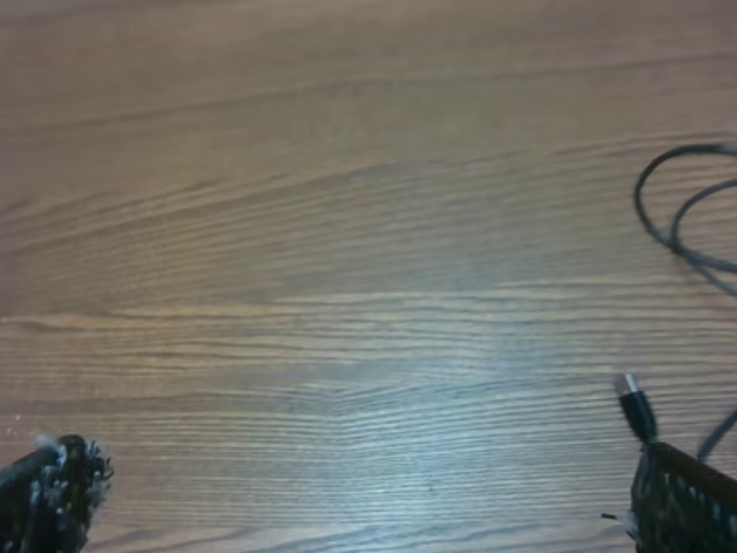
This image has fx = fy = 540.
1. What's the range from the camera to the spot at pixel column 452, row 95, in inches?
19.0 in
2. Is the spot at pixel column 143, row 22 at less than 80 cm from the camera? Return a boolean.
true
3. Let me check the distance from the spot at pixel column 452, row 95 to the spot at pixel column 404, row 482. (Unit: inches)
13.0 in
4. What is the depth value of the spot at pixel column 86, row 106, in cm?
55.0 cm
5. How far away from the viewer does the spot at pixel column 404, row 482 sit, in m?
0.355 m
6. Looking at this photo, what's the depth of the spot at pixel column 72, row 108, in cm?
55.3 cm
